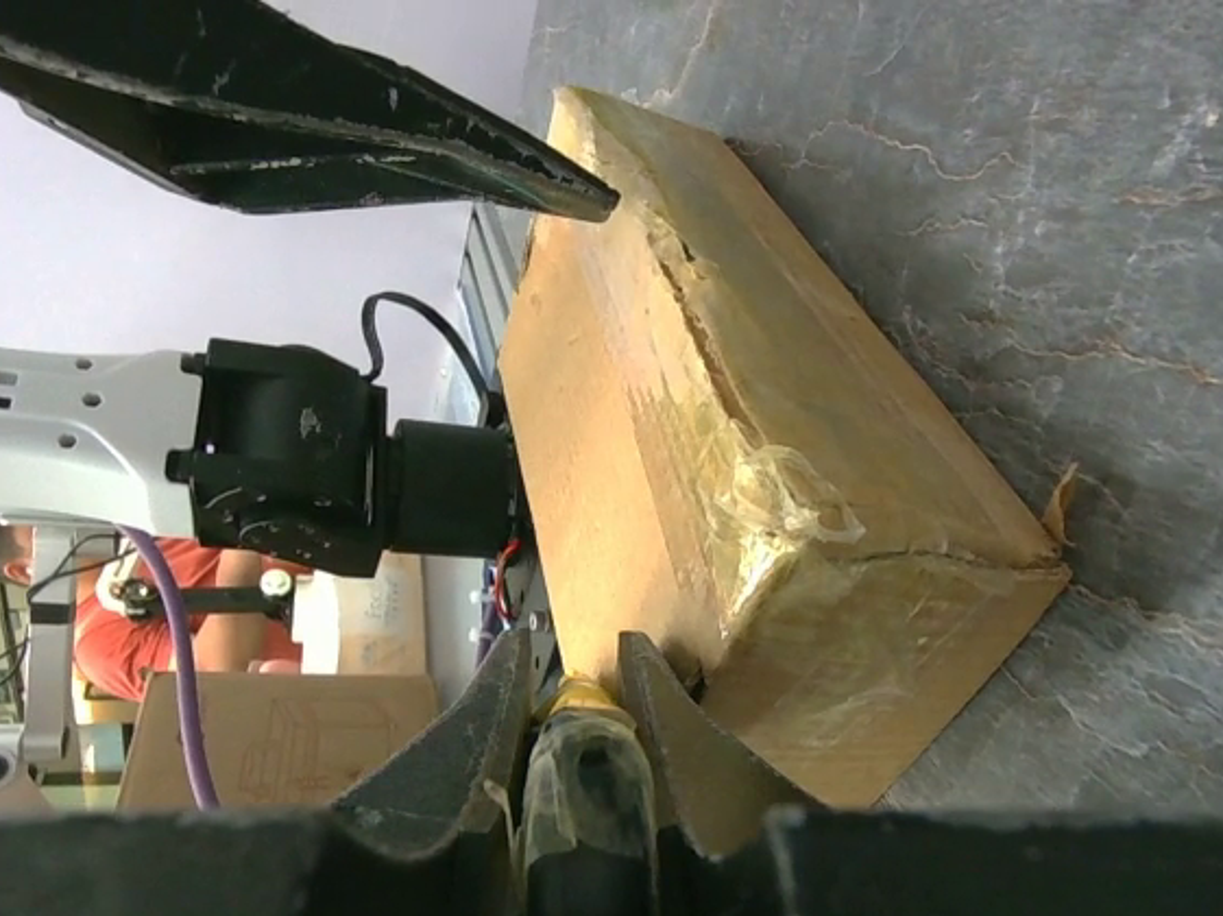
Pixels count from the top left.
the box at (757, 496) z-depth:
12 cm
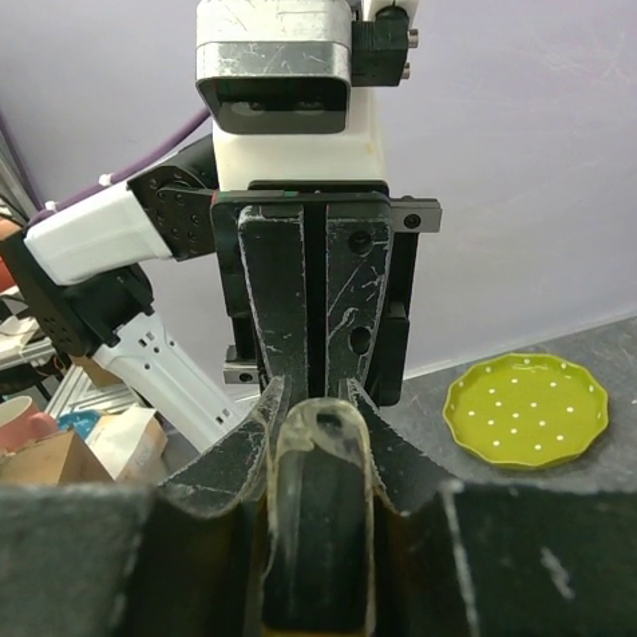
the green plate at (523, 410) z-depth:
66 cm
